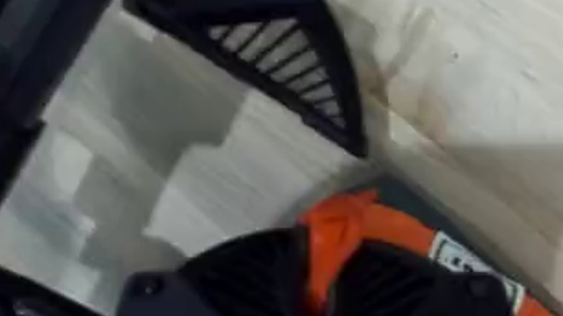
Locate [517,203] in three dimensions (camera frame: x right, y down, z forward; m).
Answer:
(0.102, 0.019, 0.285)

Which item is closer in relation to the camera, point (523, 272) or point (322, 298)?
point (322, 298)

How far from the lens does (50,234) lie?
0.333 m

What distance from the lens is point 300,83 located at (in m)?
0.226

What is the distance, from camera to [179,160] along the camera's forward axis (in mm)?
320

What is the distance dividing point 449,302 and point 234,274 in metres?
0.054

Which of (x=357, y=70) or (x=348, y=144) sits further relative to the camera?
(x=357, y=70)

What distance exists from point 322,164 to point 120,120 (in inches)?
3.98

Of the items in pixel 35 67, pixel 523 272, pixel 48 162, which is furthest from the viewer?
pixel 48 162

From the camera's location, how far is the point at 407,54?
0.981 feet

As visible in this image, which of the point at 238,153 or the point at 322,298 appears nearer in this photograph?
the point at 322,298

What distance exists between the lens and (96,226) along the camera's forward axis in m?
0.328

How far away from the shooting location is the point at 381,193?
292mm

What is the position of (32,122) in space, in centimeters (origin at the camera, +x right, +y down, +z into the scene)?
(-6.3, -0.9, 17.3)

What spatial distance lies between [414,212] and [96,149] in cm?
15.6

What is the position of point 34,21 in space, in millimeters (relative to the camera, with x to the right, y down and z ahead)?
(-62, -34, 172)

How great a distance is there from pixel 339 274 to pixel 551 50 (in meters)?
0.168

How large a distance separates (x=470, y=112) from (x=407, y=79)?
0.031 metres

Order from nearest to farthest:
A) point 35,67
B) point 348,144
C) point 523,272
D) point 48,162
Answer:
point 35,67 → point 348,144 → point 523,272 → point 48,162

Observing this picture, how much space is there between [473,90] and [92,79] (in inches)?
7.08

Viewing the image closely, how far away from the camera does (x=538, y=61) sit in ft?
0.940

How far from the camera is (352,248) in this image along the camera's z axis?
181 mm

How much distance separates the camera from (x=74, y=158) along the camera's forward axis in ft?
1.090
